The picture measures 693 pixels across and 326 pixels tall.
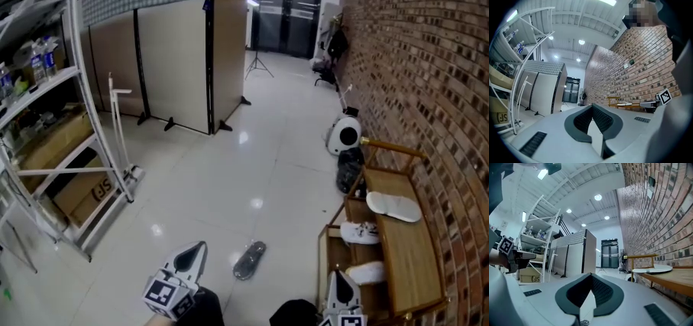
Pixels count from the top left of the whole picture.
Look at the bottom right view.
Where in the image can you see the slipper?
(654, 270)

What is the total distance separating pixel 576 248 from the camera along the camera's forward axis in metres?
1.932

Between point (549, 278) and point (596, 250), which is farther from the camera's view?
point (596, 250)

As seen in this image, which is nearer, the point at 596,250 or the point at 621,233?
the point at 596,250

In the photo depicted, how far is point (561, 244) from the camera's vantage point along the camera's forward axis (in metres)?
2.526

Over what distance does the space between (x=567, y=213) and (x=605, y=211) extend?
4183 millimetres

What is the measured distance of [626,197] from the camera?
3.870 ft

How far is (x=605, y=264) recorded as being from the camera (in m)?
5.453

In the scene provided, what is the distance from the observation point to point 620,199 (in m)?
2.091

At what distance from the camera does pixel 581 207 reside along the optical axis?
5075 millimetres

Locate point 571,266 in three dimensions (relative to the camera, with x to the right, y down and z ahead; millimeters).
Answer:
(-663, 766, 1852)

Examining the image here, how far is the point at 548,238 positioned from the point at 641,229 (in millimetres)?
1862

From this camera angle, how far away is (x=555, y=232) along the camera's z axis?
3683mm

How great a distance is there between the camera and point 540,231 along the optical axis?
3.139 ft

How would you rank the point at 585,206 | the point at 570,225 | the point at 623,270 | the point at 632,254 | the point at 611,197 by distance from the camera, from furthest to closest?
the point at 570,225 → the point at 585,206 → the point at 611,197 → the point at 623,270 → the point at 632,254

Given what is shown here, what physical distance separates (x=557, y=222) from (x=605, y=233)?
15.884 feet

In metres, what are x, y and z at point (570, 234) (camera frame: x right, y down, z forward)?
(-0.888, -0.416, 2.365)

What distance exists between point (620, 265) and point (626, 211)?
3.937 m
